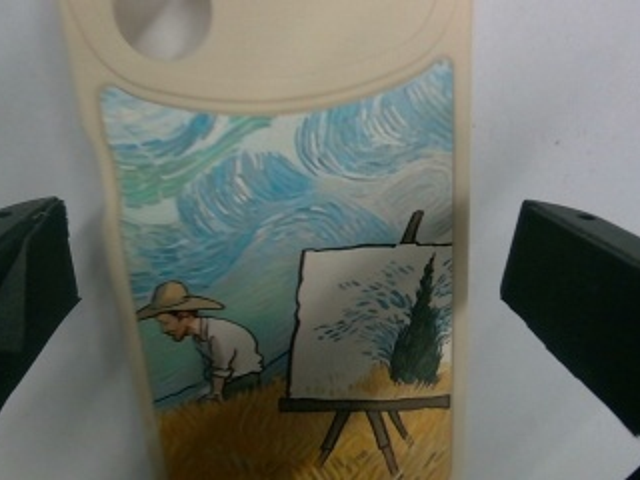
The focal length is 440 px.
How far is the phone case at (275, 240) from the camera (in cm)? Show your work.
Physical size ≈ 8.2 cm
Edge pixels: (109, 240), (467, 240)
Apparent size = 467 - 109 = 358 px
Distance = focal length · physical size / apparent size = 440 · 8.2 / 358 = 10.1 cm
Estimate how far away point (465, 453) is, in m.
0.129
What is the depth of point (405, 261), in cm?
9.8
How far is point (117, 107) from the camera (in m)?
0.087
